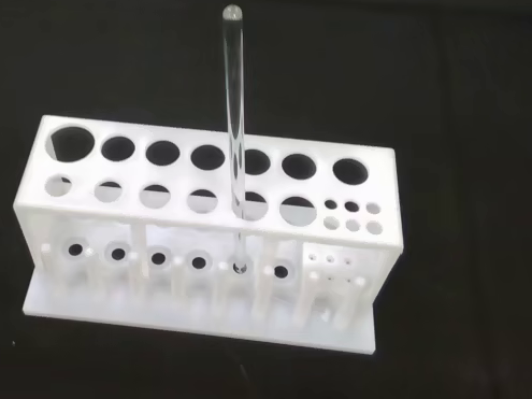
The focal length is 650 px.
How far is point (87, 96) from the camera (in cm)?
55.2
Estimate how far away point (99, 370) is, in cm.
41.3
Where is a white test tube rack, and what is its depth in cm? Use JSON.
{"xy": [117, 275], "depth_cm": 44.7}
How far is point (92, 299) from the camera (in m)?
0.436
